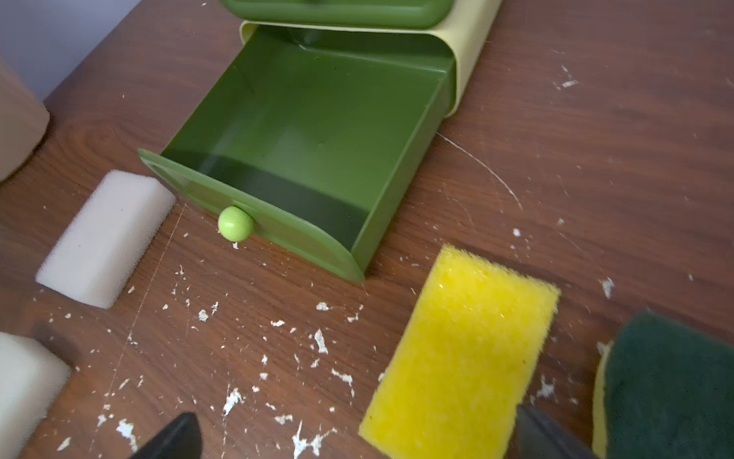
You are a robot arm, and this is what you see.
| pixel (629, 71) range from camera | 290 mm |
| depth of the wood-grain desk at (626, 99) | 278 mm |
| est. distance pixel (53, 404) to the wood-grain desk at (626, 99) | 515 mm |
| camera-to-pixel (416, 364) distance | 190 mm |
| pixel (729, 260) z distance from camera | 212 mm |
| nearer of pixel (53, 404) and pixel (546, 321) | pixel (546, 321) |
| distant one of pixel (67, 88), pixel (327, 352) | pixel (67, 88) |
